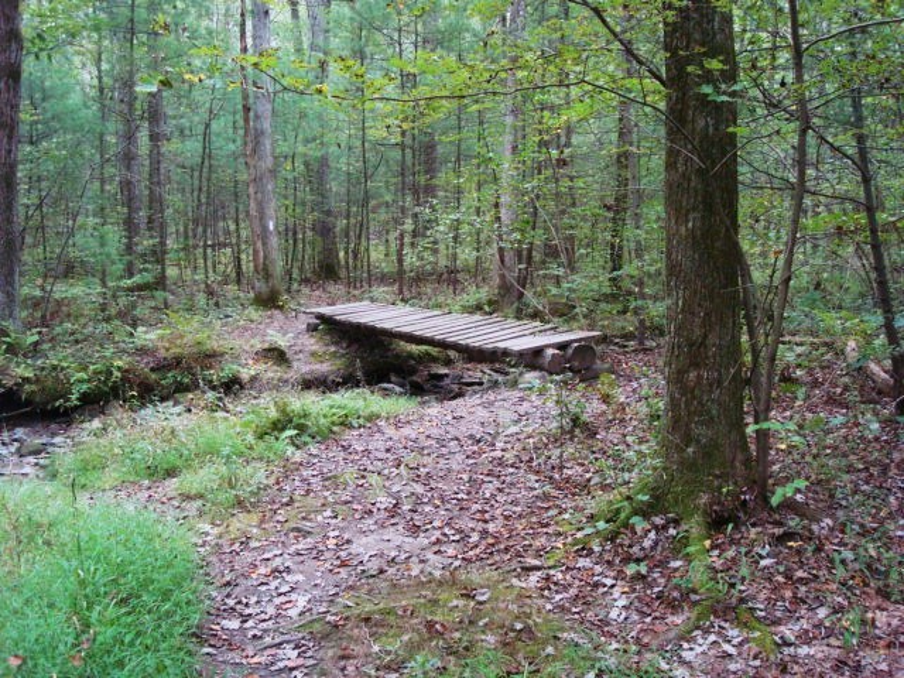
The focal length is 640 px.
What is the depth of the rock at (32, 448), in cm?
742.2
